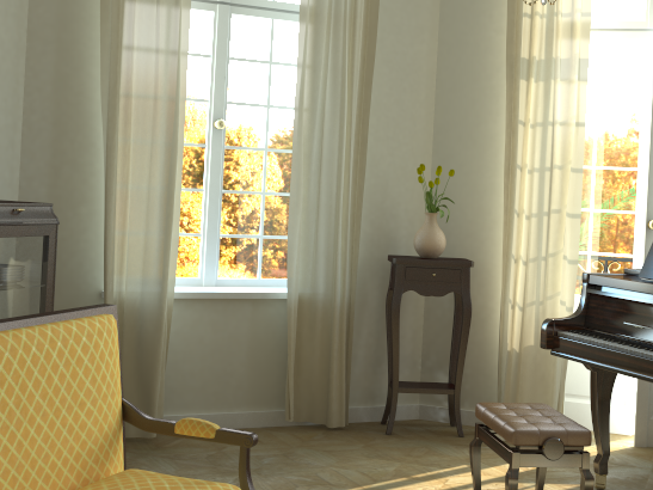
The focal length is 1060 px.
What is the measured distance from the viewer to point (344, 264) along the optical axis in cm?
676

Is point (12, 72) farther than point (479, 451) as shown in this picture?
Yes

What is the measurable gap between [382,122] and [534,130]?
101 centimetres

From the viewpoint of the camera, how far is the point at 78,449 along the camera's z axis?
3469mm

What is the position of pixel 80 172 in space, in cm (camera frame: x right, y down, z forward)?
(-144, -43, 627)

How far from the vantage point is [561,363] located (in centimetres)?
675

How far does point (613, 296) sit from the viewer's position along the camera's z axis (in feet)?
17.8

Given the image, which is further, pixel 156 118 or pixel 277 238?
pixel 277 238

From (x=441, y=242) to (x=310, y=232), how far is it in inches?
33.0

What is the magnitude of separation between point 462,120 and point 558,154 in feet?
2.40

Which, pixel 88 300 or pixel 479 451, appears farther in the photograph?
pixel 88 300

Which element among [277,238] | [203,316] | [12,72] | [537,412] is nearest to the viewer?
[537,412]

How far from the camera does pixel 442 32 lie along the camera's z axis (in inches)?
280

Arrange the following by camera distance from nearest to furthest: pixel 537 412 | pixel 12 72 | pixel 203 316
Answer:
pixel 537 412 < pixel 12 72 < pixel 203 316

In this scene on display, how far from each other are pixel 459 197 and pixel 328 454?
6.53 ft

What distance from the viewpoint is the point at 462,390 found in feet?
23.5

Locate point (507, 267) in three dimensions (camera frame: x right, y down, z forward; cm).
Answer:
(119, 14, 689)

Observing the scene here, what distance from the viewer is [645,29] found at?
6952 mm

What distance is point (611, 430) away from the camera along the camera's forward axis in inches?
279

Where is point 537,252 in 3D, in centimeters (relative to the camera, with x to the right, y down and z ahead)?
(136, 5, 676)

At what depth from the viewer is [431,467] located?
19.7 feet

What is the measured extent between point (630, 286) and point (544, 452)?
1209 millimetres

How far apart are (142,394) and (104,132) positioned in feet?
5.07
